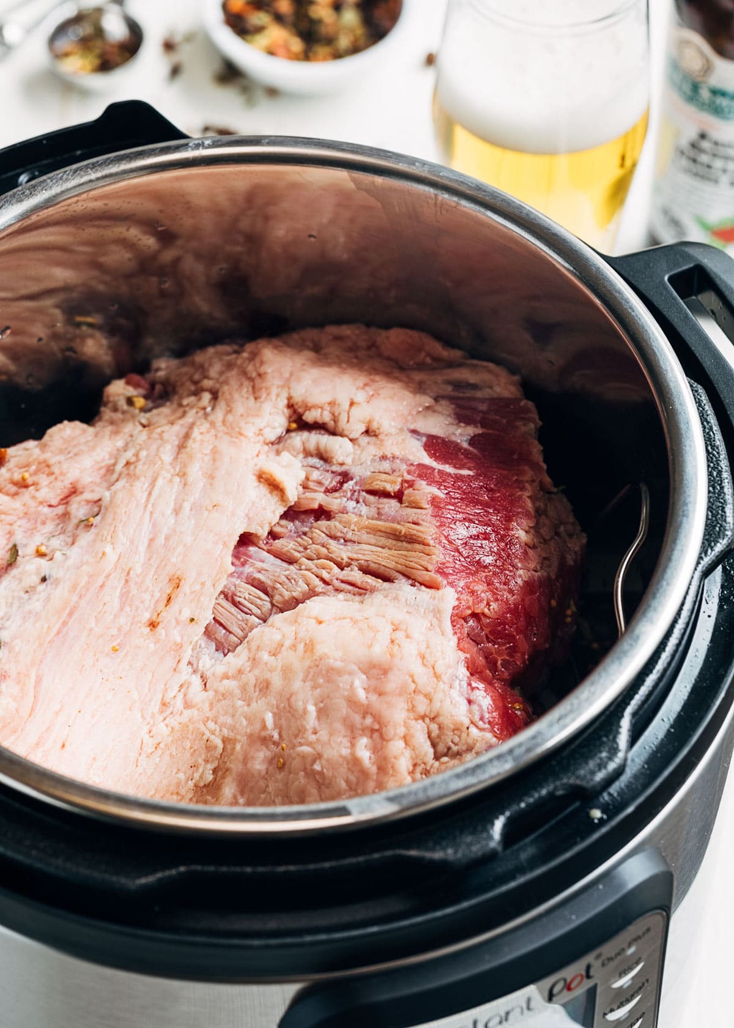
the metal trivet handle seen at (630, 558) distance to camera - 58.2 cm
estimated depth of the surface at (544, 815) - 50.4 cm
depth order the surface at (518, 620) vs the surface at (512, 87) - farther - the surface at (512, 87)
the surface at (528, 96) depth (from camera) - 70.8 cm
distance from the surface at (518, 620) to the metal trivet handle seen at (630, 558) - 4.5 cm
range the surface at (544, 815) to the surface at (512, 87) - 33.2 cm
